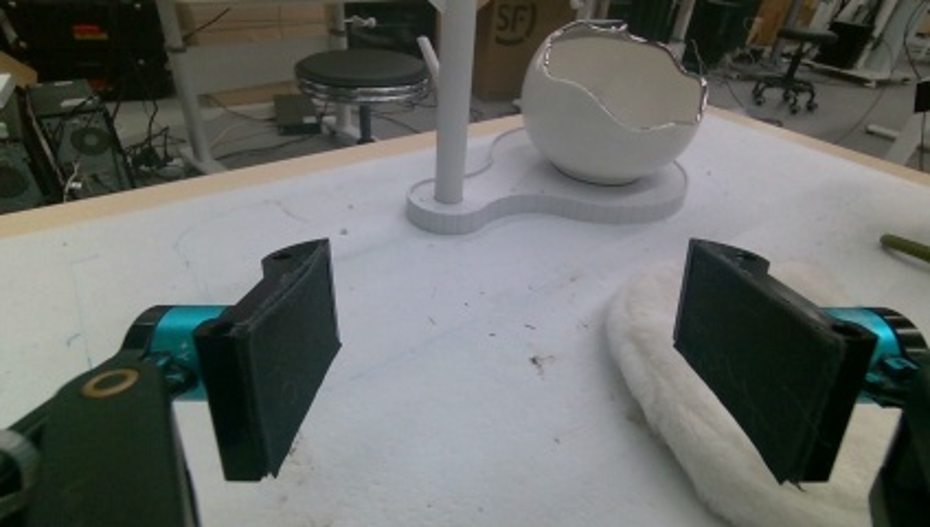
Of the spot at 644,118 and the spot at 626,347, the spot at 644,118 is higher.
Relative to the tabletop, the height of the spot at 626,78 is 82 mm.
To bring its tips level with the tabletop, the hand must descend 101 mm.
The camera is 171 mm above the tabletop.
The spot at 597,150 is 49 mm above the tabletop.
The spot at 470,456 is 0 mm above the tabletop.
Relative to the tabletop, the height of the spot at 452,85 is 92 mm.
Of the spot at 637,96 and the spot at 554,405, the spot at 554,405 is lower.
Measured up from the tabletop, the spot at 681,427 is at 20 mm.
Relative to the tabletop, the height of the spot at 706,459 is 18 mm.
